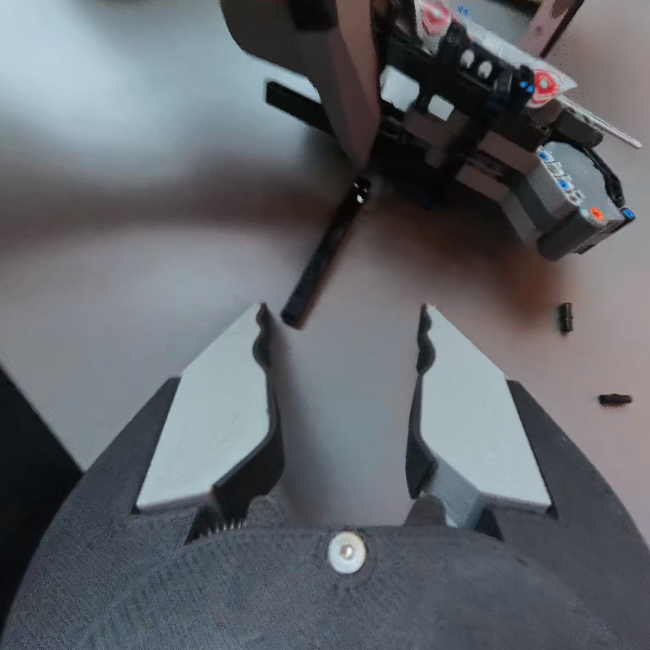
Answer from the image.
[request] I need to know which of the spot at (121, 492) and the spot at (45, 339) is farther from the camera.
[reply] The spot at (45, 339).
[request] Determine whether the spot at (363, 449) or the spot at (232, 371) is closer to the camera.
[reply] The spot at (232, 371).
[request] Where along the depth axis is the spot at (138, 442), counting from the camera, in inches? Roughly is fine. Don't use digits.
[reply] Three inches.
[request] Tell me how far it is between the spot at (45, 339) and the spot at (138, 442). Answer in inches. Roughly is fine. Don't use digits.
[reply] Four inches.
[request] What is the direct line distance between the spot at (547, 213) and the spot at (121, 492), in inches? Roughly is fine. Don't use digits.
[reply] Seven inches.
